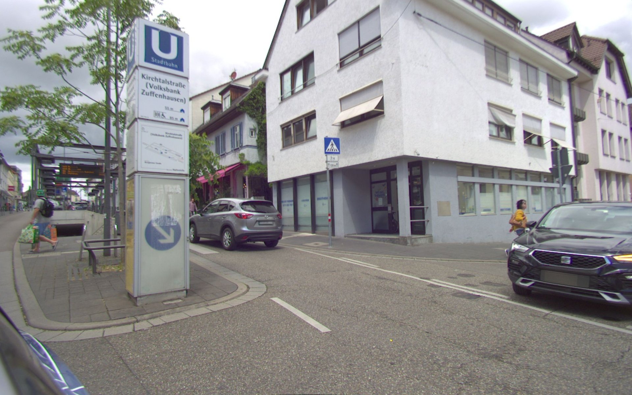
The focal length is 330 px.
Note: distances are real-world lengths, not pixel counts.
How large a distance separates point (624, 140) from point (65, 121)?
34.8 metres

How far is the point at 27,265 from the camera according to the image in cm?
702

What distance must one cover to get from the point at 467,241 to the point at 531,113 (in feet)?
29.2

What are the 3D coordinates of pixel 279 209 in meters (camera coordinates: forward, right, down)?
(10.28, -0.98, 0.41)

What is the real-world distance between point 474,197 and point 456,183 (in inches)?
58.5

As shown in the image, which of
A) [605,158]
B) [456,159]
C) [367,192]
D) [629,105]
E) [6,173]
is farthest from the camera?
[6,173]

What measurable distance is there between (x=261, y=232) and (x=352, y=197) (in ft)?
17.2

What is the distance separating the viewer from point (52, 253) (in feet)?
28.6

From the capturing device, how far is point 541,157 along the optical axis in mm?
16777

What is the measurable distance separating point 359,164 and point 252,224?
5883 millimetres

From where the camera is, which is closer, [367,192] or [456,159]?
[456,159]

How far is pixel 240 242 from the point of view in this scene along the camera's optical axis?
987 cm

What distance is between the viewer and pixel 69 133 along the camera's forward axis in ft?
22.3

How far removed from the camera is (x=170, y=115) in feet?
16.2

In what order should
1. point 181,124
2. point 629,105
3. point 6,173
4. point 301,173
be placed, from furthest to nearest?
point 6,173
point 629,105
point 301,173
point 181,124

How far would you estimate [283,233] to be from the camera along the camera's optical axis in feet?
33.7

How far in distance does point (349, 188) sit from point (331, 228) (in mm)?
1779

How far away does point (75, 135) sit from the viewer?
722 centimetres

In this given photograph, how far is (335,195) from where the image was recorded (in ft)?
44.9

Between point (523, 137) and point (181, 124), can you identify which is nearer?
point (181, 124)

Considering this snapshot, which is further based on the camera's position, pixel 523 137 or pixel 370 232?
pixel 523 137

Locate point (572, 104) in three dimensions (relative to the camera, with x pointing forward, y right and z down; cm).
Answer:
(1933, 1537, -525)

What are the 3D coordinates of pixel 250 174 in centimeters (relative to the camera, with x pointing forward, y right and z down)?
(2040, -380, -132)
